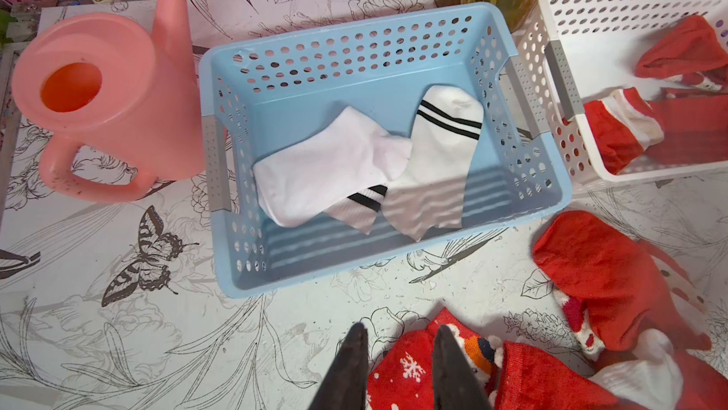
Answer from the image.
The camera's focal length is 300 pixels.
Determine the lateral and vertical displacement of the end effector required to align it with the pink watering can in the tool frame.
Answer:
I'd say 0.217 m to the left and 0.046 m up.
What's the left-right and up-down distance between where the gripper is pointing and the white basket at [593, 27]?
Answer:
0.251 m to the right and 0.073 m up, roughly.
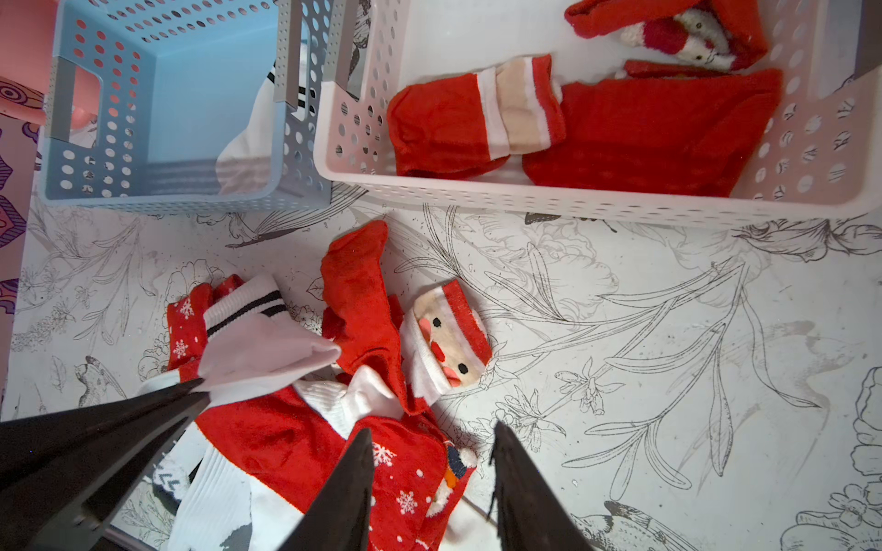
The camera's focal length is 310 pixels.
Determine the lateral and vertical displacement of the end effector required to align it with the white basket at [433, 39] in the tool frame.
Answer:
I'd say 0.002 m to the left and 0.137 m up.
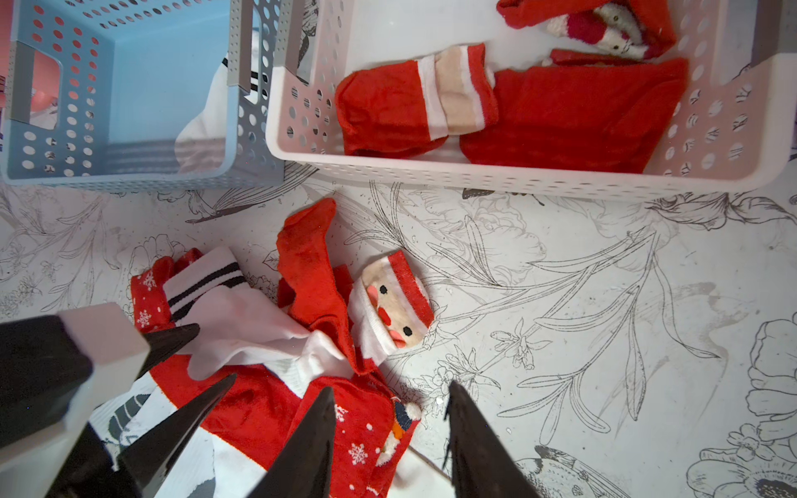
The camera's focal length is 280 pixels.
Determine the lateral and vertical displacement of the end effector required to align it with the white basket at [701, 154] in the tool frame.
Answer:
I'd say 0.187 m to the right and 0.057 m up.
